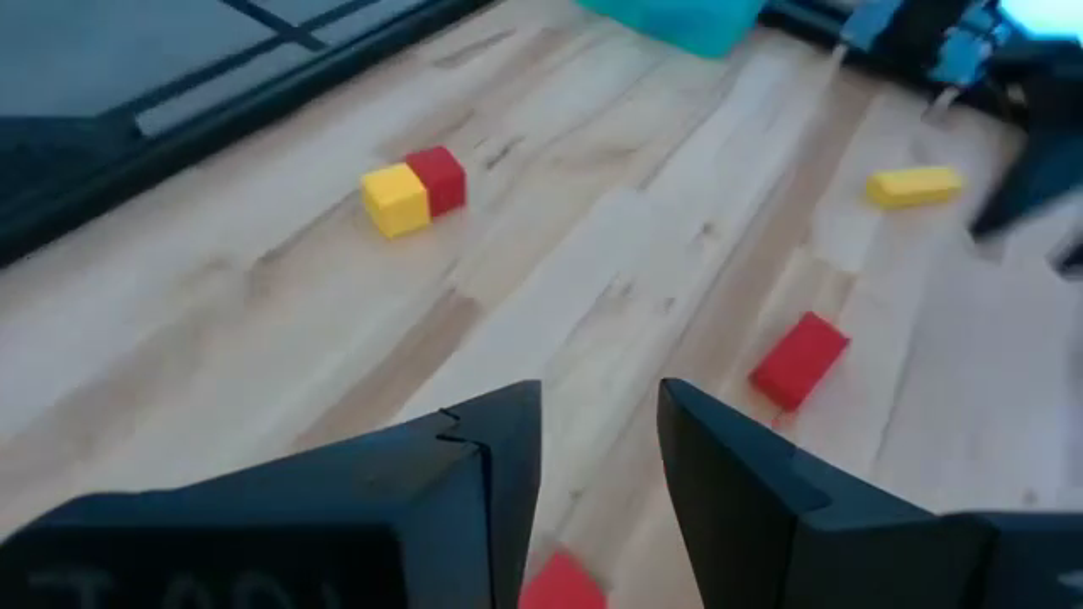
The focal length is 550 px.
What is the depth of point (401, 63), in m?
0.46
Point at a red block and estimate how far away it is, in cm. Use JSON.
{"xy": [562, 582], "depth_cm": 22.9}
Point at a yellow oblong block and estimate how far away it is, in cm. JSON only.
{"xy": [914, 188], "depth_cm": 41.6}
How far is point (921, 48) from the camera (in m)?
0.52
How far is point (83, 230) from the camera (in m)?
0.32
